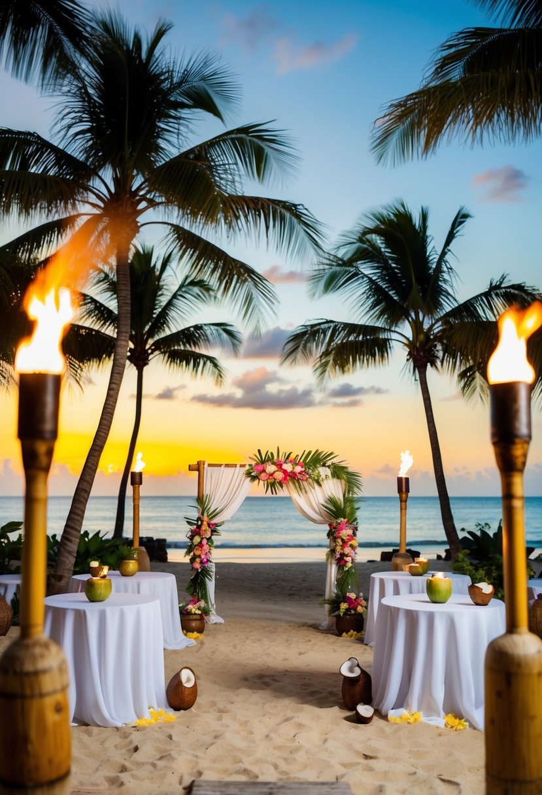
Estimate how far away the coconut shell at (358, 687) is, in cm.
516.4
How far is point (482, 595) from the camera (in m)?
5.137
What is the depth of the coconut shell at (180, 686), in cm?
514.1
